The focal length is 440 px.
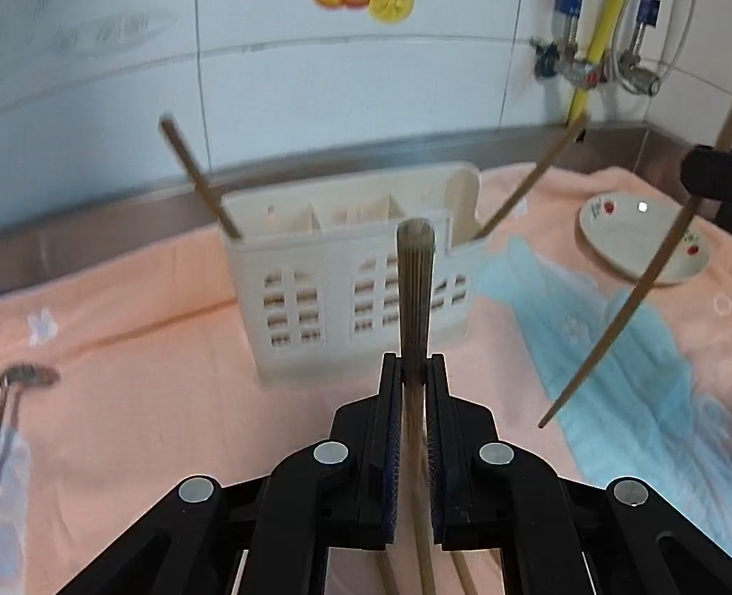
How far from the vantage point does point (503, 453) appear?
79 millimetres

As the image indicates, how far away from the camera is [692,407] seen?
30.8 centimetres

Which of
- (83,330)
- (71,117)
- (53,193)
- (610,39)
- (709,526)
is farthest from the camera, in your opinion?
(610,39)

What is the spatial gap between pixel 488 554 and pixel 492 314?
23.1 centimetres

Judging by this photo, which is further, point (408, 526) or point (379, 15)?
point (379, 15)

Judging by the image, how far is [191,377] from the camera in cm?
34.2

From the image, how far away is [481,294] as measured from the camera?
1.405ft

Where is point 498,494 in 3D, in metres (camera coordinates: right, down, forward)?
(0.024, 0.038, 0.073)

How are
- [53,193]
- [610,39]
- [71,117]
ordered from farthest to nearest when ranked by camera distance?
[610,39], [53,193], [71,117]

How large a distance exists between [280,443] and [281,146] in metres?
0.261

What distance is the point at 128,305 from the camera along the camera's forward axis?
359 millimetres

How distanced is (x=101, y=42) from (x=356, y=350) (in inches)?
12.82

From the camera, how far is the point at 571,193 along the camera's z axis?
20.24 inches

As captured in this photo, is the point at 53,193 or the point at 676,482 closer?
the point at 676,482

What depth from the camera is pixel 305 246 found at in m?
0.257

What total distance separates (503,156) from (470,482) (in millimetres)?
461

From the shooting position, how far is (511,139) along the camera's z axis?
0.460 meters

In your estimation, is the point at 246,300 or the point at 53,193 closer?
the point at 246,300

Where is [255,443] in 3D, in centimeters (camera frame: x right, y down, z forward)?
(-8.3, 10.8, 30.3)

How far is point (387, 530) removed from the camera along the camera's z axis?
72 millimetres

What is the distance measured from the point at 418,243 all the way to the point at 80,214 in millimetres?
362

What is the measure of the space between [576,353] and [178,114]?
0.416 meters

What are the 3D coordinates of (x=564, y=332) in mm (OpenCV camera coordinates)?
(190, 36, 389)
